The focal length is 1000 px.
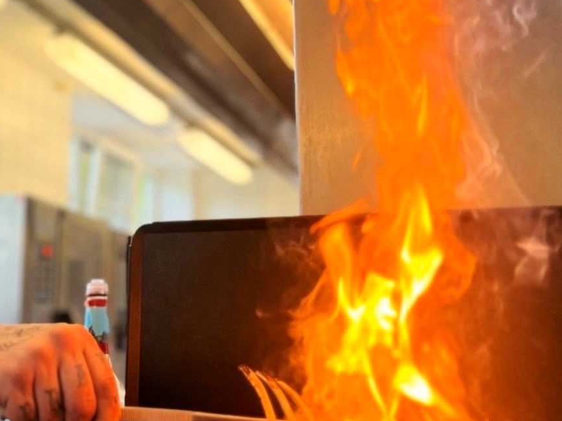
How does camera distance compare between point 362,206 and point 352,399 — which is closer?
point 352,399

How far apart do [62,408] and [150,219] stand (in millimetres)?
9112

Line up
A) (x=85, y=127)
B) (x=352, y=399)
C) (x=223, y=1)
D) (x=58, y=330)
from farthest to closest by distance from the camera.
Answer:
(x=85, y=127) > (x=223, y=1) > (x=352, y=399) > (x=58, y=330)

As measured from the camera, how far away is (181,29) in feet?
10.5

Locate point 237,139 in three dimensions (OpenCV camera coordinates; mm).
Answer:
(-301, -494, 6987)

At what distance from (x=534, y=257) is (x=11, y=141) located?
16.3ft

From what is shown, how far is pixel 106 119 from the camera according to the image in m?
7.55

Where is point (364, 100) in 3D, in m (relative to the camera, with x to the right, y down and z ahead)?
(0.13, -0.18, 1.65)

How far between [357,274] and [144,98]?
4.18 metres

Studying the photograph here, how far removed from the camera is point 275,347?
4.97 feet

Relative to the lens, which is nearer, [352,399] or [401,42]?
[352,399]

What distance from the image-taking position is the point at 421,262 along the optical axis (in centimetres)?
144

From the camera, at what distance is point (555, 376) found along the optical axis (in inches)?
55.7

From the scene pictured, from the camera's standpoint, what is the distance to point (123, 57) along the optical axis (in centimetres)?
605

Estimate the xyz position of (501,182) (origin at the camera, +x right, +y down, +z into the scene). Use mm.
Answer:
(326, -45, 1576)

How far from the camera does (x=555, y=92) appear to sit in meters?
1.58

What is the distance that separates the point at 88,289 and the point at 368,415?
711 millimetres

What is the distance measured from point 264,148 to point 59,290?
54.7 inches

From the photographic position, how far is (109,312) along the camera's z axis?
5.85m

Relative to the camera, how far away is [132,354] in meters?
1.57

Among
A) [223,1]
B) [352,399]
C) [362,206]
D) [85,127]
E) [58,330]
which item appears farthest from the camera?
[85,127]

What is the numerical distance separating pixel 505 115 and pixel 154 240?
1.88 ft
